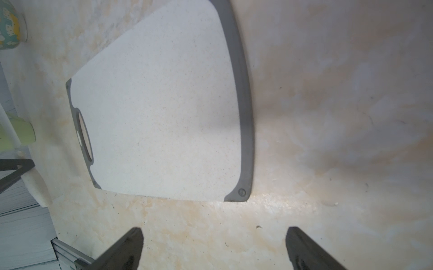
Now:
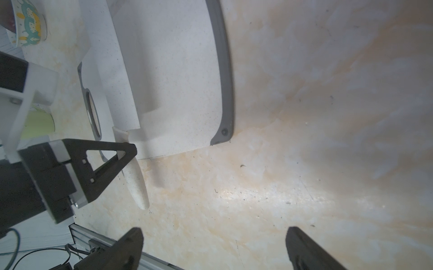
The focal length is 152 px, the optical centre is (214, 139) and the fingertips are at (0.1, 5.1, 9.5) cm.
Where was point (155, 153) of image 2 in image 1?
[158, 193]
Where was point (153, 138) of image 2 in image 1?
[156, 178]
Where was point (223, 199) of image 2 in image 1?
[234, 254]
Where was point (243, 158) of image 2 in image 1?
[260, 220]
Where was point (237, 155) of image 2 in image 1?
[254, 216]
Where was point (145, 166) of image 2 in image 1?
[145, 202]
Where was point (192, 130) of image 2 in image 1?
[204, 181]
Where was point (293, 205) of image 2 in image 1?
out of view
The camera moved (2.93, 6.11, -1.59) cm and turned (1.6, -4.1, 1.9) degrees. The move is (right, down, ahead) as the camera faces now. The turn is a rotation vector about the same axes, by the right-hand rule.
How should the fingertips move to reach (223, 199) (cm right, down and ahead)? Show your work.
In image 1: (234, 254)
Lens distortion: small
With the camera's turn undone = (234, 254) rotated by (-1.6, 4.1, -1.9) degrees = (250, 261)
Parallax in y = 261 - 199 = 62 px
Pixels from centre = 261 - 139 = 122 px
Depth = (focal length * move down - pixels from centre * move ahead) / parallax = (152 * 6.11 - 122 * (-1.59)) / 62 = (928.72 - (-193.98)) / 62 = 1122.7 / 62 = 18.1 cm
Right of the camera ~ 1.1 cm
Down from the camera ~ 6.6 cm
Offset = (right, down, depth) - fingertips = (1.1, 6.6, 18.1) - (0.1, 5.1, 9.5) = (1.0, 1.5, 8.6) cm
Between the fingers? no
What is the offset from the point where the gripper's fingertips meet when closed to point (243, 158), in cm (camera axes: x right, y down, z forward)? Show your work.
In image 1: (260, 220)
Lens distortion: small
With the camera's turn undone = (260, 220) rotated by (-1.6, 4.1, -1.9) degrees = (276, 226)
Parallax in y = 226 - 158 = 68 px
Pixels from centre = 226 - 139 = 87 px
Depth = (focal length * move down - pixels from centre * move ahead) / parallax = (152 * 6.11 - 87 * (-1.59)) / 68 = (928.72 - (-138.33)) / 68 = 1067.05 / 68 = 15.7 cm
Right of the camera ~ 3.0 cm
Down from the camera ~ 1.8 cm
Offset = (right, down, depth) - fingertips = (3.0, 1.8, 15.7) - (0.1, 5.1, 9.5) = (2.9, -3.3, 6.2) cm
Between the fingers? no
